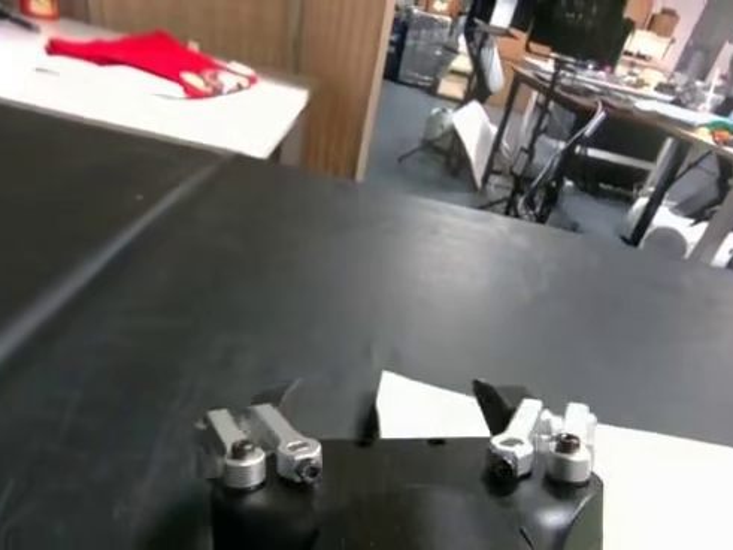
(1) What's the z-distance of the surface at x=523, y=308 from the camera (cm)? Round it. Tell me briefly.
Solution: The surface at x=523, y=308 lies at roughly 40 cm from the camera.
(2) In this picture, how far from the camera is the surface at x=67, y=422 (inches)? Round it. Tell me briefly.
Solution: The depth of the surface at x=67, y=422 is 9 in.
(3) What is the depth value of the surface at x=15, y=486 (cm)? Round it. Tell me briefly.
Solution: Looking through the camera, the surface at x=15, y=486 is about 19 cm away.
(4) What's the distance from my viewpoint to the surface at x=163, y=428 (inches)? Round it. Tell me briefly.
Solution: The surface at x=163, y=428 appears at a camera distance of 9 in.
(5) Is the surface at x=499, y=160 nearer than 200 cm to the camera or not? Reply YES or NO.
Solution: NO
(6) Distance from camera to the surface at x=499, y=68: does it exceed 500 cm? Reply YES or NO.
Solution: NO
